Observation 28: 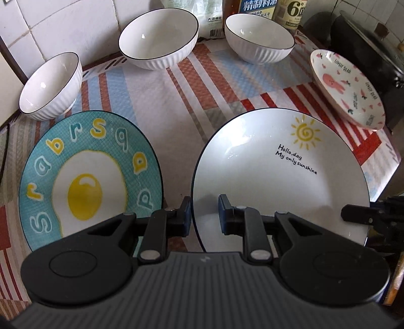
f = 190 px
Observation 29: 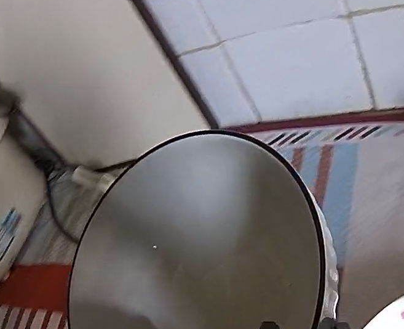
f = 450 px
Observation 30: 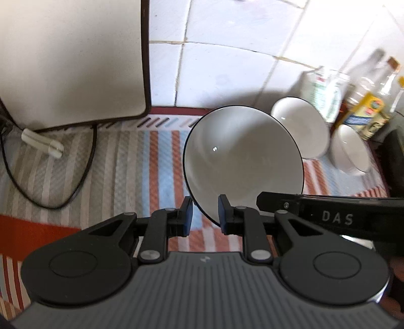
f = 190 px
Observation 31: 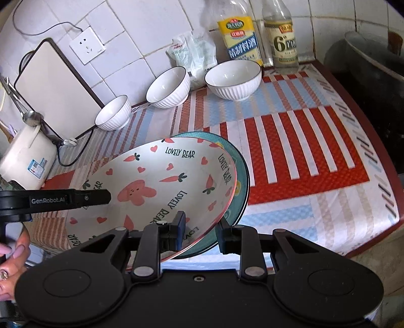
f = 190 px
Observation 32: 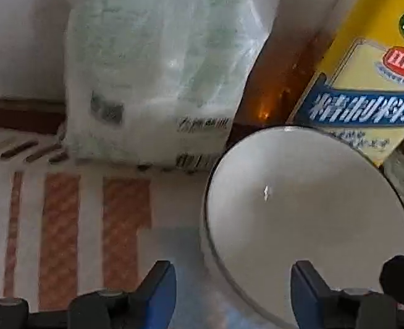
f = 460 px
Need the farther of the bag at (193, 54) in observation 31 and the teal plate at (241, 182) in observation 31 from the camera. The more distant is the bag.
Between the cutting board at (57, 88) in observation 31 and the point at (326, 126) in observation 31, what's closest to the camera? Closer: the point at (326, 126) in observation 31
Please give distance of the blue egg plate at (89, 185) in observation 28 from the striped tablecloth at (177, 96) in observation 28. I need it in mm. Looks like 168mm.
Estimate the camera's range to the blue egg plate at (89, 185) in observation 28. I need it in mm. Estimated at 201mm.
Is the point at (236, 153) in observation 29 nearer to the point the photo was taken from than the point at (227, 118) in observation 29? yes
